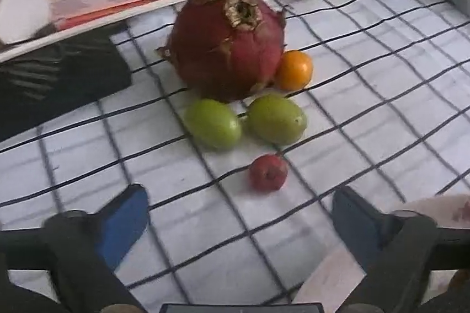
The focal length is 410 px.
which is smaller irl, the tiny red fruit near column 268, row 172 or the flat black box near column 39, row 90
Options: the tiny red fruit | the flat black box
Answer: the tiny red fruit
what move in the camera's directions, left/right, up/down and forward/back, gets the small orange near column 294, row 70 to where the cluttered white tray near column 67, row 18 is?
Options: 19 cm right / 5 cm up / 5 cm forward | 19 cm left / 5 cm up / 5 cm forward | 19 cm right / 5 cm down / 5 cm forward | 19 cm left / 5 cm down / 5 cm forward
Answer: 19 cm left / 5 cm up / 5 cm forward
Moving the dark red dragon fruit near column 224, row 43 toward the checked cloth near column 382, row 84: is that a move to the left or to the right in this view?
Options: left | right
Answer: right
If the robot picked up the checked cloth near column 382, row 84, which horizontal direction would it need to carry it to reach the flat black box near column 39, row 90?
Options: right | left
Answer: left
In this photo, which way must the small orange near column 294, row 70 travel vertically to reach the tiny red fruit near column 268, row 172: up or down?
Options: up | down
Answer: down
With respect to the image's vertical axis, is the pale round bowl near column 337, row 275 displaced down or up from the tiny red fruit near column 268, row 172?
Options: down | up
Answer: down
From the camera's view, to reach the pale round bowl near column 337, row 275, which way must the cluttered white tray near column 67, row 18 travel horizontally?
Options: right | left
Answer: right
